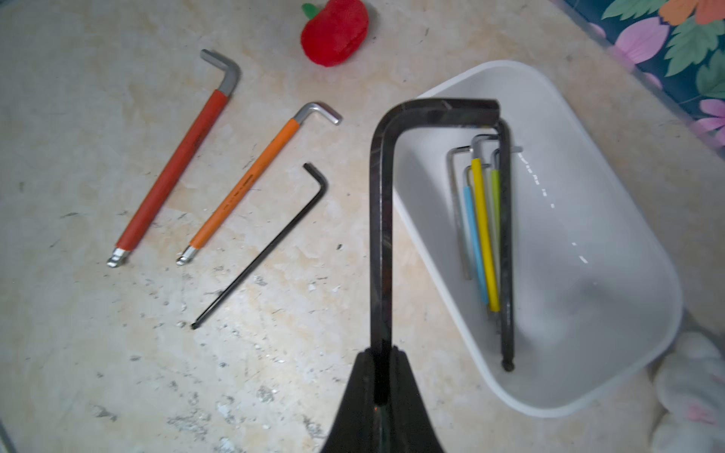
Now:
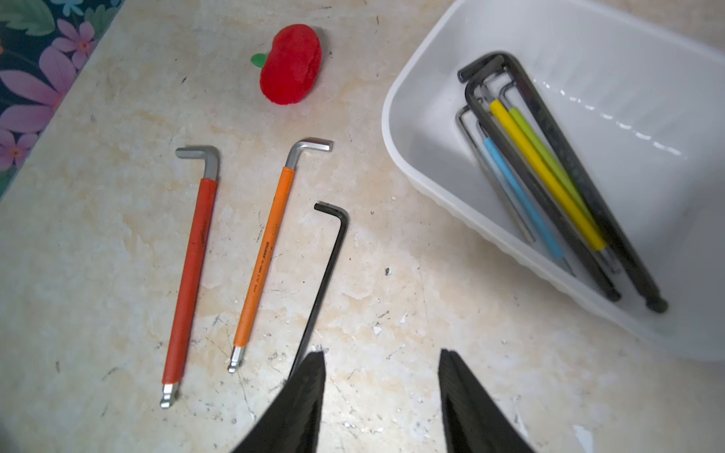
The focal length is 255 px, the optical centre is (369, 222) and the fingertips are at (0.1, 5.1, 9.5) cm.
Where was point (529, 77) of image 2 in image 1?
[511, 153]
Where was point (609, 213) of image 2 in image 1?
[513, 289]
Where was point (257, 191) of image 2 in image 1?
[260, 125]
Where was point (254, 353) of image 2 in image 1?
[204, 258]
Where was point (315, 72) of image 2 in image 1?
[353, 49]
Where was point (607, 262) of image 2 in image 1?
[494, 321]
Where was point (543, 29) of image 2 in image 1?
[539, 123]
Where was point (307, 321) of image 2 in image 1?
[258, 254]
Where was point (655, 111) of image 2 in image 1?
[586, 228]
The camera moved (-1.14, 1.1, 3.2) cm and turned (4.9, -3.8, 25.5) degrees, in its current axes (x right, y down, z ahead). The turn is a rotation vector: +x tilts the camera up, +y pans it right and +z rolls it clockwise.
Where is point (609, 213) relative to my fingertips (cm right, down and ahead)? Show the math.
In image 1: (513, 289)
Lens distortion: small
Without the rotation = (513, 289) rotated by (-4.9, 3.8, -25.5) degrees = (559, 238)
Parallax in x = 559 - 609 = -50 px
Pixels from centre = 559 - 369 = 190 px
Depth = (focal length * move right - pixels from centre * move ahead) / parallax = (255 * (-1.14) - 190 * 3.2) / (-50) = (-290.7 - 608) / (-50) = -898.7 / (-50) = 18.0 cm
Right of the camera = (x - centre x) * depth / focal length = (609 - 369) * 18.0 / 255 = 16.9 cm
Down from the camera = (y - centre y) * depth / focal length = (213 - 222) * 18.0 / 255 = -0.6 cm
From the fingertips = (right, down, depth) - fingertips = (16.9, -0.6, 18.0) - (0.1, 5.1, 9.5) = (16.8, -5.7, 8.5) cm
Between the fingers? no
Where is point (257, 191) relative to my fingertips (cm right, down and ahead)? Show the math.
In image 1: (260, 125)
Lens distortion: small
Without the rotation = (260, 125) rotated by (-4.9, 3.8, -25.5) degrees = (256, 200)
Parallax in y = 200 - 191 = 9 px, too small to triangulate
Depth by eye ≈ 25.3 cm
Right of the camera ≈ -11.2 cm
Down from the camera ≈ -2.9 cm
From the fingertips = (right, down, depth) - fingertips = (-11.2, -2.9, 25.3) - (0.1, 5.1, 9.5) = (-11.3, -8.0, 15.8) cm
Between the fingers? no
